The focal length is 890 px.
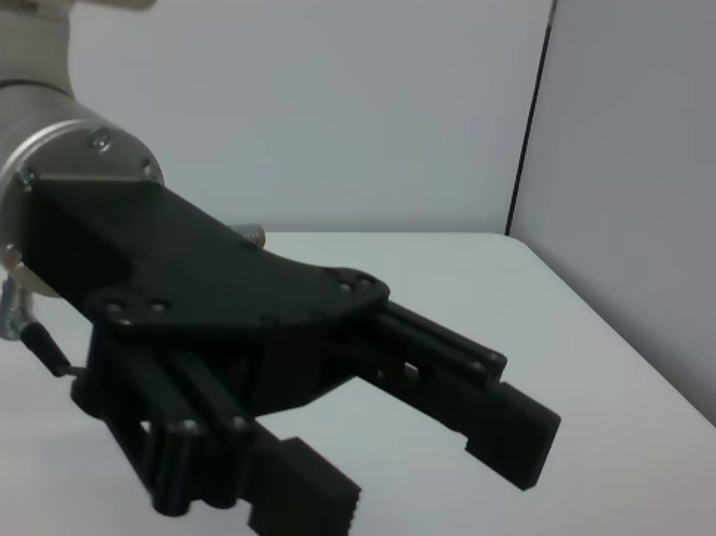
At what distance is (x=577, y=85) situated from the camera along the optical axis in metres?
0.725

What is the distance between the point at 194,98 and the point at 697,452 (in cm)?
43.5

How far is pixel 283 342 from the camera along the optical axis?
215 millimetres

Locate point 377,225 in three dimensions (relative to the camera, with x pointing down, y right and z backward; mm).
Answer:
(-37, 17, -794)

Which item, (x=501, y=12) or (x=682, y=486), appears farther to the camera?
(x=501, y=12)

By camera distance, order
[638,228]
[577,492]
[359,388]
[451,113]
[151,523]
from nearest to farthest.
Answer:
[151,523] → [577,492] → [359,388] → [638,228] → [451,113]

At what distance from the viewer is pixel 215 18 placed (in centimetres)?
67.5

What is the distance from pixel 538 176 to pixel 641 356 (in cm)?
19.6

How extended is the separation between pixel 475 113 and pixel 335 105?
0.124 m

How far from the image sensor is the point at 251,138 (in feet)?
2.380

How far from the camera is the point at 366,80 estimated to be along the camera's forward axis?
73.0 cm

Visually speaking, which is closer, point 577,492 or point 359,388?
point 577,492

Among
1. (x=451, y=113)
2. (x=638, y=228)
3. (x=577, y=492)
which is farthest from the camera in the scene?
(x=451, y=113)

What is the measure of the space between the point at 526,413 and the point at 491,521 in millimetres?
237

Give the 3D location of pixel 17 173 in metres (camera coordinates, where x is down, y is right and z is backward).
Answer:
(-0.027, -0.099, -0.260)

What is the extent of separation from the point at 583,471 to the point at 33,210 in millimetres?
343

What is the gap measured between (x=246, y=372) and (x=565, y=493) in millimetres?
309

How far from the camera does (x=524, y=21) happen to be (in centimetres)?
74.5

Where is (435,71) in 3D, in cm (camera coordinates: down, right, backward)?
(-16.1, 6.3, -74.3)

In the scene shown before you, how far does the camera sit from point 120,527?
0.411 meters

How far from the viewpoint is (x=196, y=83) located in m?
0.693

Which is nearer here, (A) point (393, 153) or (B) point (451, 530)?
(B) point (451, 530)

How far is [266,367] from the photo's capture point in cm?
21.4
